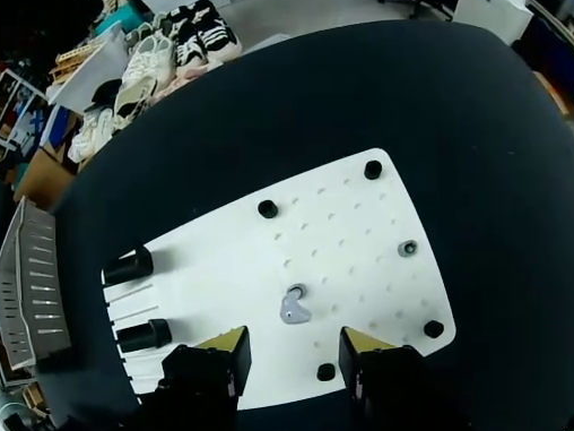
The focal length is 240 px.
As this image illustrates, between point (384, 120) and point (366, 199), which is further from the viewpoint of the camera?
point (384, 120)

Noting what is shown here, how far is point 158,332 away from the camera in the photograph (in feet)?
0.463

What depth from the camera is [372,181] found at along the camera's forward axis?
0.166 m

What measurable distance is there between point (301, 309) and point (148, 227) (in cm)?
16.7

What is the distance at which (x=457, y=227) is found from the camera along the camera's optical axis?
0.497 feet

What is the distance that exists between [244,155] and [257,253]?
0.087m

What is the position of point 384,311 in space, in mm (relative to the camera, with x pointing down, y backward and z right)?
(64, -142, 66)

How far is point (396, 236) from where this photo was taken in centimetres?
15.3

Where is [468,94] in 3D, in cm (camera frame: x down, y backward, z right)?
(-13.9, -17.9, 19.3)

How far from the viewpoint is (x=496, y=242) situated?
5.54 inches

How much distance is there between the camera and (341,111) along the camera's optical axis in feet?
0.640

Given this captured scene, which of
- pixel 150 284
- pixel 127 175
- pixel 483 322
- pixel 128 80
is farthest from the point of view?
pixel 128 80

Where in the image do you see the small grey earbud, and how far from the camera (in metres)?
(293,310), 0.123 metres

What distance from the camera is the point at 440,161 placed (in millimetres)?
167

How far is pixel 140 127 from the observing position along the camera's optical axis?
247mm

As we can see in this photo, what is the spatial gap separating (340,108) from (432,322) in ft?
0.619

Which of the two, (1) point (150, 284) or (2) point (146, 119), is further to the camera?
(2) point (146, 119)

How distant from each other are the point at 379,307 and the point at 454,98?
8.61 inches
